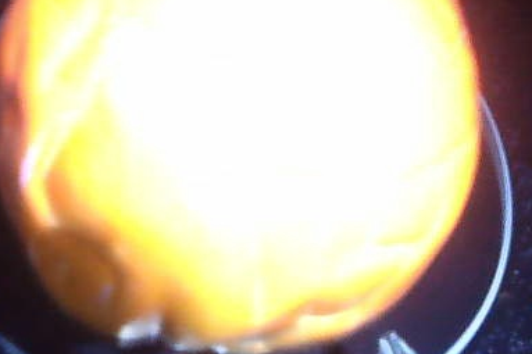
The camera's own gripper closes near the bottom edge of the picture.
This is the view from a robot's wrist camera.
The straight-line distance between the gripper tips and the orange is 4.7 centimeters.
